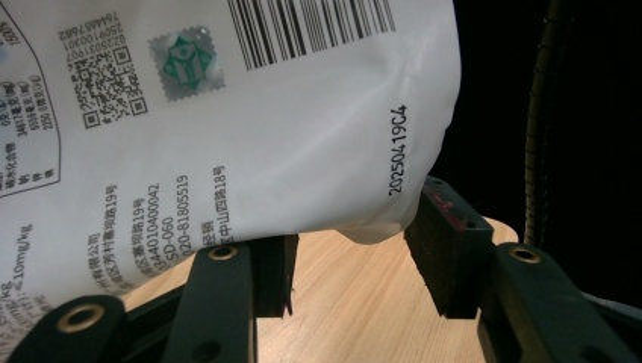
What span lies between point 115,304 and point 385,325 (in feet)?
0.693

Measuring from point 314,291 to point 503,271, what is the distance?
0.212 m

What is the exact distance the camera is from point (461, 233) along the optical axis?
71 millimetres

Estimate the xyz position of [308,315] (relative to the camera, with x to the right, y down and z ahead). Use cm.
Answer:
(-1.0, 9.7, 23.9)

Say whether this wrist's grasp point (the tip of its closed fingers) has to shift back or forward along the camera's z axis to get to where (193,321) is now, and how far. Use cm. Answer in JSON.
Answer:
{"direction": "back", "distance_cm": 6.1}

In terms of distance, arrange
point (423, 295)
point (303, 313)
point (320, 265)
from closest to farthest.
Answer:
point (303, 313) < point (423, 295) < point (320, 265)

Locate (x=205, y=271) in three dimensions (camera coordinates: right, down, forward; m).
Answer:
(-0.023, 0.017, 0.064)

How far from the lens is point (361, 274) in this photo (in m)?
0.279

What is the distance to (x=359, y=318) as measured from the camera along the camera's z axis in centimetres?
24.0

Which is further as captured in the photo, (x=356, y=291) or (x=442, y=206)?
(x=356, y=291)

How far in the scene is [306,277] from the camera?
27.2cm

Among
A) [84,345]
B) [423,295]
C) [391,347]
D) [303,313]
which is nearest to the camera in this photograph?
[84,345]

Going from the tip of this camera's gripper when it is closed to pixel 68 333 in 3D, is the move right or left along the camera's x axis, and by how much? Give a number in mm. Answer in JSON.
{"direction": "left", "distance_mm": 50}

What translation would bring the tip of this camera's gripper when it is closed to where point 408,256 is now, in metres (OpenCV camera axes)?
(0.070, 0.061, 0.190)

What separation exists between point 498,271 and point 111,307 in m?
0.074

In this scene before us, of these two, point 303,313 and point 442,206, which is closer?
point 442,206

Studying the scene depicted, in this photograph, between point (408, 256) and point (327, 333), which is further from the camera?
point (408, 256)

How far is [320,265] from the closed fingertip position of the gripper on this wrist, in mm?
185

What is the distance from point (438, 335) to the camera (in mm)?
231

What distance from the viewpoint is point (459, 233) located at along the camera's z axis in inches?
2.81

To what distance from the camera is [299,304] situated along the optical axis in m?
0.247

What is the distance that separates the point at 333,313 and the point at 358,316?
18 millimetres

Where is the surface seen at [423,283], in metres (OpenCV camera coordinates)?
(0.085, 0.085, 0.274)

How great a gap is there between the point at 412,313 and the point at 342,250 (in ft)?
0.279

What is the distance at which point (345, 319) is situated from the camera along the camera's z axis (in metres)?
0.237

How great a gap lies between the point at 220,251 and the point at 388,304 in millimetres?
211

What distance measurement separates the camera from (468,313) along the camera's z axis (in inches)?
3.05
